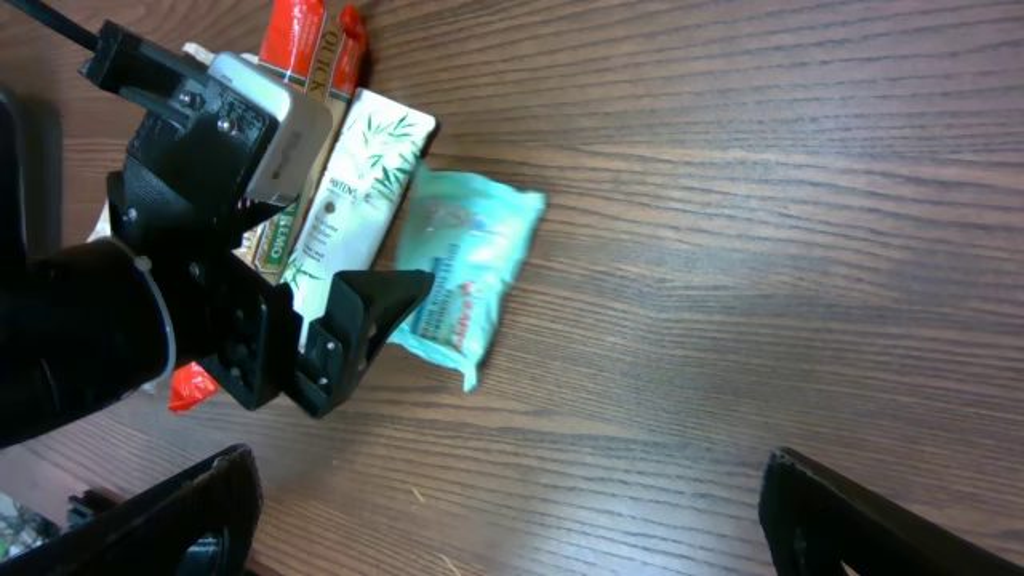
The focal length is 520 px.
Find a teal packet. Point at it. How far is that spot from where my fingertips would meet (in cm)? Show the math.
Where the fingertips would meet: at (506, 476), depth ~ 9.5 cm
Teal packet: at (471, 221), depth ~ 32.9 cm
Ahead = object depth - fingertip depth = 32.9 - 9.5 = 23.4 cm
Right of the fingertips ~ -2.2 cm
Down from the fingertips ~ -7.5 cm
Distance = sqrt(ahead**2 + right**2 + down**2) = sqrt(23.4**2 + (-2.2)**2 + (-7.5)**2) = 24.7 cm
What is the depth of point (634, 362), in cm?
30.4
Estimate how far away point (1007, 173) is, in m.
0.231
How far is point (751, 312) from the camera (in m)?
0.277
